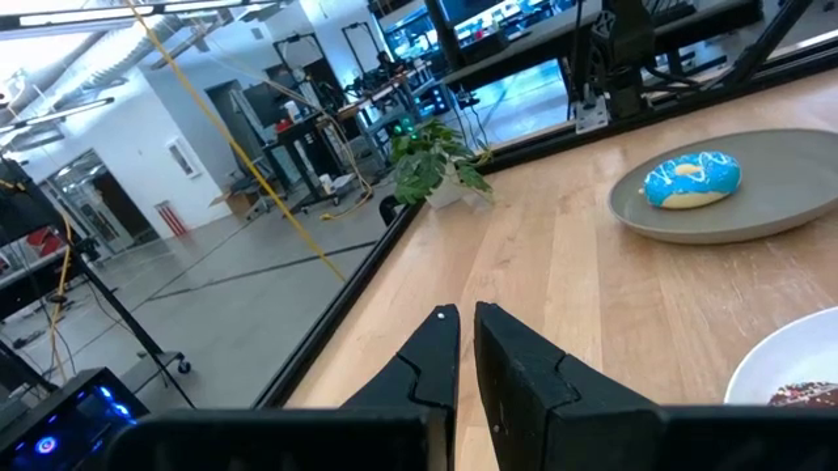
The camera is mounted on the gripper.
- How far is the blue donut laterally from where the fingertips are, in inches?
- 9.6 inches right
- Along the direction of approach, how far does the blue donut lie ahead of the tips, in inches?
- 11.6 inches
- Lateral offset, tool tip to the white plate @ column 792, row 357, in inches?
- 7.6 inches right
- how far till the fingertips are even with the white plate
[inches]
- 3.9 inches
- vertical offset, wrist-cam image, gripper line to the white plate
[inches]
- 3.3 inches down
